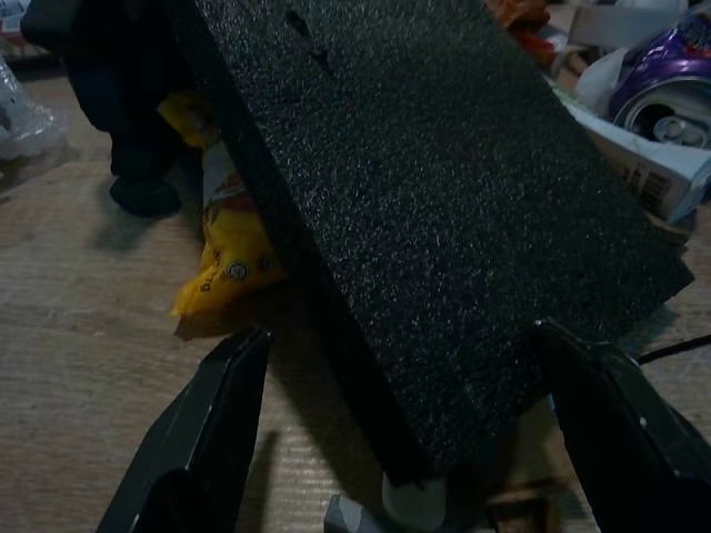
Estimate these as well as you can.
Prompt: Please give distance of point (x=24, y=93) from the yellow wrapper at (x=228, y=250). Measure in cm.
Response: Measured point to point, point (x=24, y=93) and the yellow wrapper at (x=228, y=250) are 15.9 centimetres apart.

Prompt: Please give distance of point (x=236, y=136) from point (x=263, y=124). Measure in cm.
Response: Measured point to point, point (x=236, y=136) and point (x=263, y=124) are 1.2 centimetres apart.

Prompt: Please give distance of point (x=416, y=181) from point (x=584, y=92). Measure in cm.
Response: Measured point to point, point (x=416, y=181) and point (x=584, y=92) are 17.4 centimetres apart.

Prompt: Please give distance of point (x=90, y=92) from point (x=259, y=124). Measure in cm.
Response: Measured point to point, point (x=90, y=92) and point (x=259, y=124) are 8.9 centimetres apart.

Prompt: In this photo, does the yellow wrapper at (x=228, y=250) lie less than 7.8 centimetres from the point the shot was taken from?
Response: no

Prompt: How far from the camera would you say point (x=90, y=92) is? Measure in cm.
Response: The depth of point (x=90, y=92) is 16.2 centimetres.

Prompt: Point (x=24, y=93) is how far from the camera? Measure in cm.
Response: The distance from the camera to point (x=24, y=93) is 21.4 centimetres.

